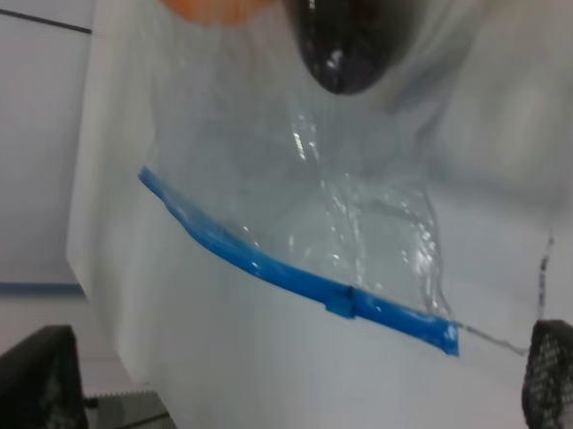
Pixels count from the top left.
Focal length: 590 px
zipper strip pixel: x=295, y=280
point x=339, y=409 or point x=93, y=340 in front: point x=339, y=409
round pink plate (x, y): round pink plate not found
